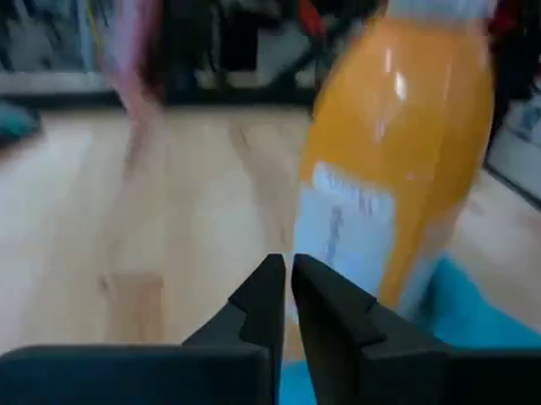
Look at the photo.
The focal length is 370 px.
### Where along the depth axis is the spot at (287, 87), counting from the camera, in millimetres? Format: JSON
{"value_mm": 614}

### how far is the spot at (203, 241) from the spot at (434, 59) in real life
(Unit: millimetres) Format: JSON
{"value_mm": 250}

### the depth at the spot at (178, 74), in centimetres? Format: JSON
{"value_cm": 57.5}

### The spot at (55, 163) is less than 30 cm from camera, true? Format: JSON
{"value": false}

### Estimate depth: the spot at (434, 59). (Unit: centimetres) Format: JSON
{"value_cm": 15.0}

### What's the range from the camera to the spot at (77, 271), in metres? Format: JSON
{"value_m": 0.297}

